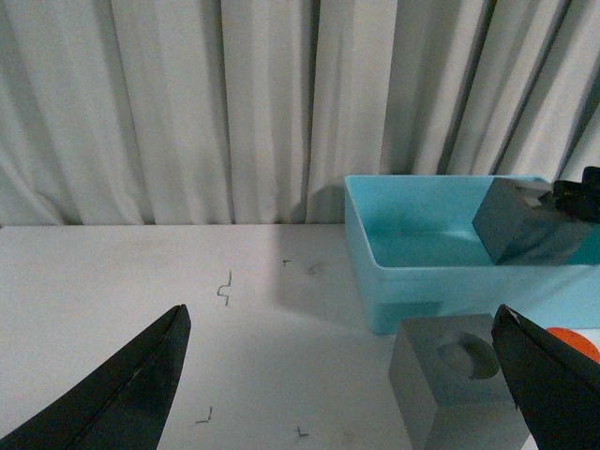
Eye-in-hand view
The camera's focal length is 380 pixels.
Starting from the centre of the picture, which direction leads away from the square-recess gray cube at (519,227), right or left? Left
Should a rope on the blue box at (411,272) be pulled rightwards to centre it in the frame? No
